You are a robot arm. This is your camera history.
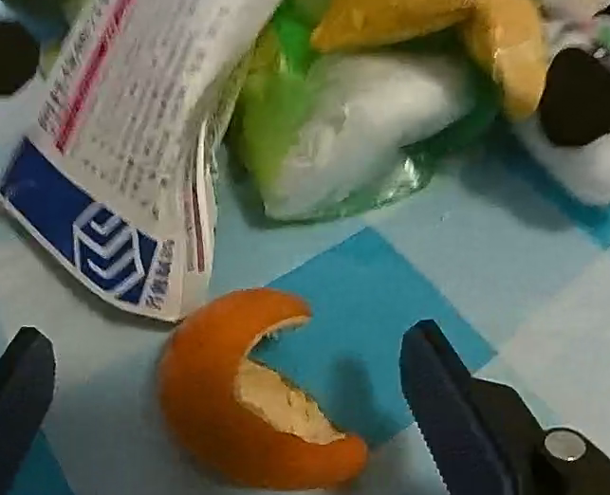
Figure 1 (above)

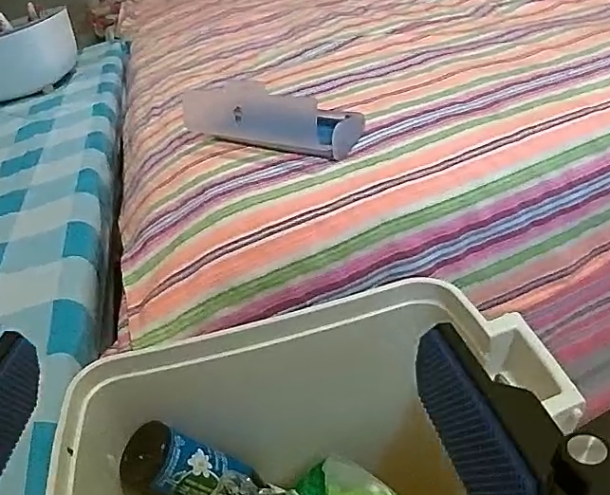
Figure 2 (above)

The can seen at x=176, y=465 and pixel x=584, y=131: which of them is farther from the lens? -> pixel x=584, y=131
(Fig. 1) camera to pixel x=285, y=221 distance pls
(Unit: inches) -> 7.1 inches
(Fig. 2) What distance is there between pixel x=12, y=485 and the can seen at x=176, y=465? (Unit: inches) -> 3.5 inches
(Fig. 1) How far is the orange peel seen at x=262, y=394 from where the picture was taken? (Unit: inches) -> 4.5 inches
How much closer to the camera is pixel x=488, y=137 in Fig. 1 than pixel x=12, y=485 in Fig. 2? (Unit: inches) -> 1.3 inches
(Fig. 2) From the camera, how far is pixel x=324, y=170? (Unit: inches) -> 17.5 inches
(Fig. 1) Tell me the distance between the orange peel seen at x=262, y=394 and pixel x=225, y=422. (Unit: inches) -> 0.4 inches
